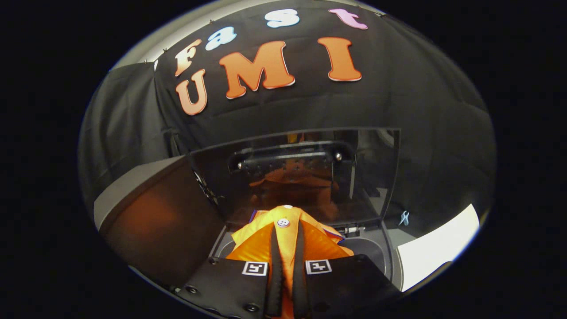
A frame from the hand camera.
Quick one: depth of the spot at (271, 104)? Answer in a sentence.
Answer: The spot at (271, 104) is at a depth of 67.6 cm.
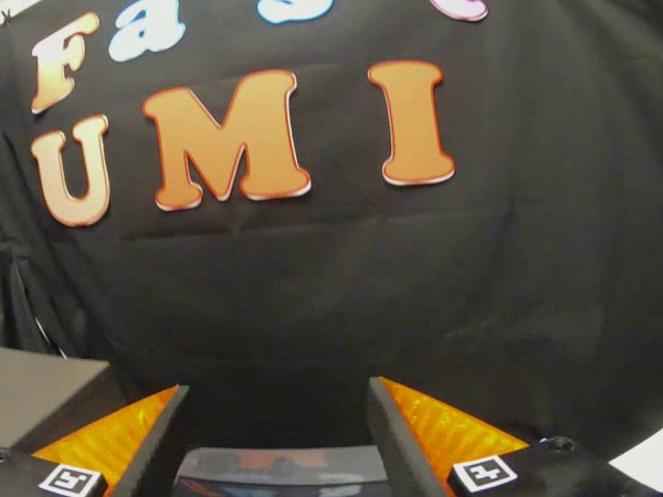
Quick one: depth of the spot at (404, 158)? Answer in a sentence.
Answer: The spot at (404, 158) is at a depth of 76.4 cm.
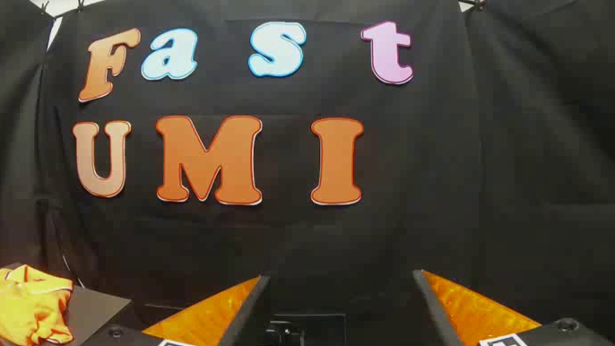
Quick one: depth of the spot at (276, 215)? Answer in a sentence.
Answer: The spot at (276, 215) is at a depth of 96.3 cm.
